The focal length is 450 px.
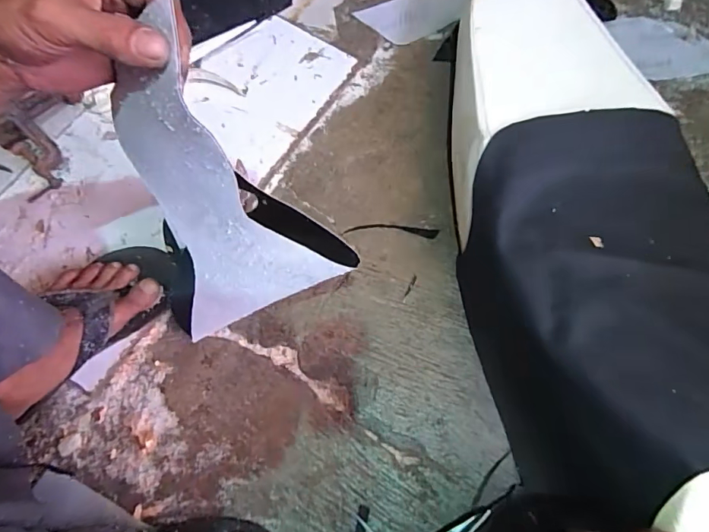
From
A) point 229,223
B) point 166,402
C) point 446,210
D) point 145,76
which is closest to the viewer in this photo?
point 145,76

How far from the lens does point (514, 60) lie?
21.56 inches

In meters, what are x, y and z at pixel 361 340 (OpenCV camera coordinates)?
(0.009, 0.093, 0.567)

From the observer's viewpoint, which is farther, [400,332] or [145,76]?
[400,332]

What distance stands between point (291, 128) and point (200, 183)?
33.6cm

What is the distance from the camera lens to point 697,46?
68.7cm

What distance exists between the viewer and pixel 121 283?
1.829 ft

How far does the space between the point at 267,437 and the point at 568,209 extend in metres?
0.440

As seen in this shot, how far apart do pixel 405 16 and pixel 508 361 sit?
559 mm

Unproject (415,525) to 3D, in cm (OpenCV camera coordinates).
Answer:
(6.8, 28.8, 51.0)

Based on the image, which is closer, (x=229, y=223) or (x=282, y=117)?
(x=229, y=223)

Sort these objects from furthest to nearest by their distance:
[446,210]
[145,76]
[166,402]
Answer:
[446,210] → [166,402] → [145,76]

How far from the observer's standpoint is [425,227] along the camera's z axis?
0.611 m

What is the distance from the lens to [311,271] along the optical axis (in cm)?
42.4

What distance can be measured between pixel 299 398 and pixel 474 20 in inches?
21.77

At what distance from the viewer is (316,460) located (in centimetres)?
53.5

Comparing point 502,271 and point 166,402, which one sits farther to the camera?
point 166,402

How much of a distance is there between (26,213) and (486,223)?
0.606 m

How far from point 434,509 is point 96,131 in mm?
676

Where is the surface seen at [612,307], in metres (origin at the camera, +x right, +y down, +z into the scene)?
(0.263, 0.041, 0.453)

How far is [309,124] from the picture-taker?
2.141 ft

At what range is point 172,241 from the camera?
1.973 ft

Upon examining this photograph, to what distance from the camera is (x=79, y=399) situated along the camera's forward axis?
1.826ft
